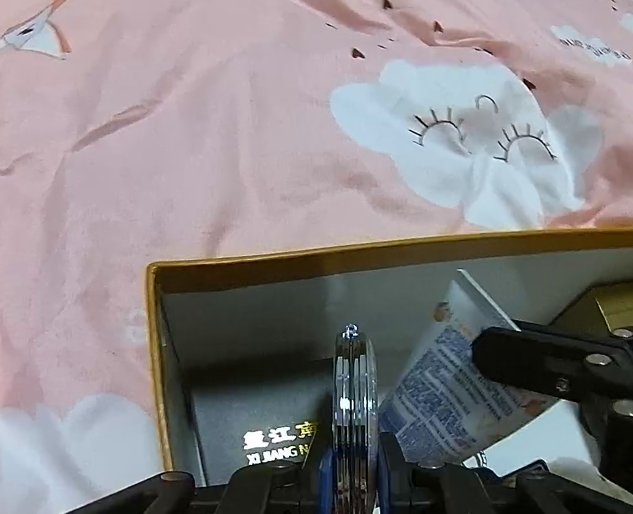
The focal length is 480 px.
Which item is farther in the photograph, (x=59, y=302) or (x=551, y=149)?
(x=551, y=149)

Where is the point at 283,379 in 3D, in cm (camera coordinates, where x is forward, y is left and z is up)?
(21.7, 1.6, -5.6)

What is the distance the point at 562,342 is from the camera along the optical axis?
0.436 ft

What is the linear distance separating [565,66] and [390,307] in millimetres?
328

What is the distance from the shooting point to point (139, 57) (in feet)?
1.140

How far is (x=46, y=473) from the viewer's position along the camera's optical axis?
181 mm

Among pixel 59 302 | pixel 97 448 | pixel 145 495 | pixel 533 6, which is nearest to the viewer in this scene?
pixel 145 495

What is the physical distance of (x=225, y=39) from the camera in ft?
1.268

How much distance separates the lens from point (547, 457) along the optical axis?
0.240 m

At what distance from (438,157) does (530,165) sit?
9.7 cm

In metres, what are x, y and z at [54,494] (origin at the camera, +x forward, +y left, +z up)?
(0.177, 0.123, -0.102)

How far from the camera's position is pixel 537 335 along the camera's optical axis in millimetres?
141

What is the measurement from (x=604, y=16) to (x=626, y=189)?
0.708 meters

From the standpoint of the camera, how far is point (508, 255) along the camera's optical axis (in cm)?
19.5

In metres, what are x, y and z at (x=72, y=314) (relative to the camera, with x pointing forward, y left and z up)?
(0.218, 0.122, -0.025)

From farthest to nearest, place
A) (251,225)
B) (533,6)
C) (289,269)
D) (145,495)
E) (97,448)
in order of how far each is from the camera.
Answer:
(533,6) → (251,225) → (97,448) → (289,269) → (145,495)

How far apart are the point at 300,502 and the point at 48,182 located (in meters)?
0.264

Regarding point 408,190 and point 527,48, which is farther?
point 527,48

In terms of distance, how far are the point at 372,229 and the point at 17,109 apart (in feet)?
0.915

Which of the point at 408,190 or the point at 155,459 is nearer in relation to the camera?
the point at 155,459

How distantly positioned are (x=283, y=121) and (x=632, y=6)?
113.7cm

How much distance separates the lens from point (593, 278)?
238 mm

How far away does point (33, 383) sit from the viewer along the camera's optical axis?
199 millimetres
